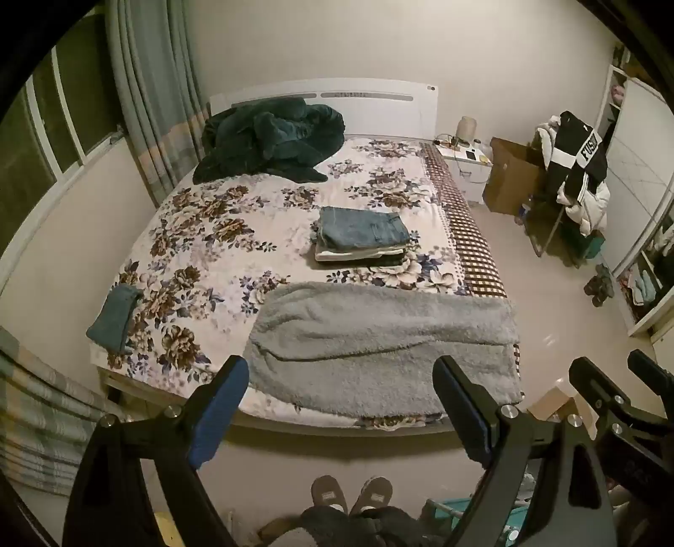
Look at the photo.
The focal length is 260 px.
- point column 346, row 174 z distance from camera: 4.3 ft
- depth excess of point column 543, row 240 over point column 303, row 234: 2.5 ft
- point column 427, row 247 z distance from camera: 3.4 ft
- point column 406, row 272 z distance from camera: 3.1 ft
- point column 232, row 157 depth: 4.4 ft
- depth at point column 429, row 179: 4.5 ft
